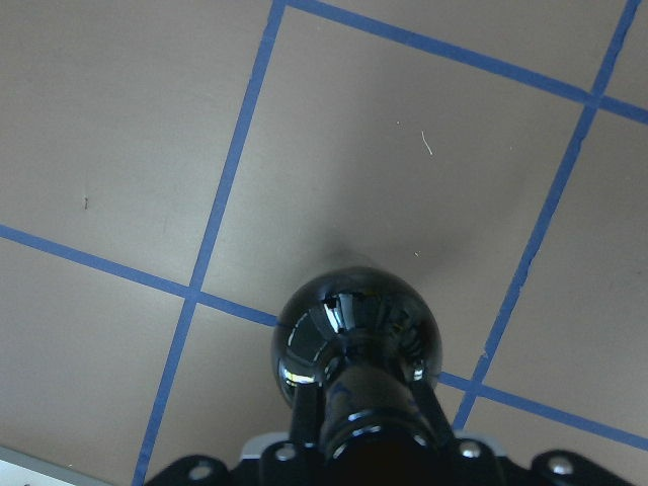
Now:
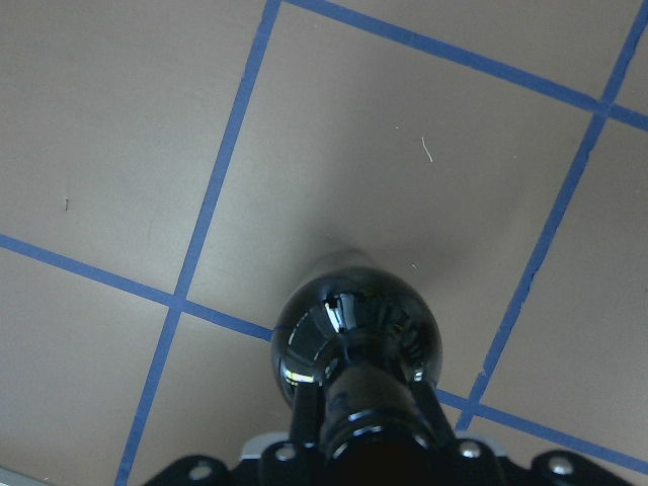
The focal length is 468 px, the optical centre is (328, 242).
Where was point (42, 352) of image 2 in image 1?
[64, 344]
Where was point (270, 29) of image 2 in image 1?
[276, 32]
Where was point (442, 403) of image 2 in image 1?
[446, 387]
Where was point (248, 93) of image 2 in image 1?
[256, 93]
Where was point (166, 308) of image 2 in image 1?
[182, 299]
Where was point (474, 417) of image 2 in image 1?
[477, 398]
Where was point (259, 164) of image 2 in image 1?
[268, 161]
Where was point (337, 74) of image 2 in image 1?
[340, 73]
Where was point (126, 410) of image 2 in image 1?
[145, 398]
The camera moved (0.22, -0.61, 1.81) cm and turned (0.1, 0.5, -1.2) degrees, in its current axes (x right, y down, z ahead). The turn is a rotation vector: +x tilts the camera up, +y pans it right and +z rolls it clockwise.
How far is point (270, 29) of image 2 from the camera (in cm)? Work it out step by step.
In image 1: (276, 32)
Lens distortion: small
Without the rotation = (276, 32) rotated by (-0.1, -0.5, 1.2) degrees = (276, 32)
Shift in x = 276 - 270 = 6 px, too small to triangulate
Depth ≈ 32.8 cm
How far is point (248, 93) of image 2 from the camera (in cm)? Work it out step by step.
In image 1: (256, 93)
Lens distortion: small
Without the rotation = (256, 93) rotated by (-0.1, -0.5, 1.2) degrees = (255, 92)
Shift in x = 255 - 248 = 7 px, too small to triangulate
Depth ≈ 33.5 cm
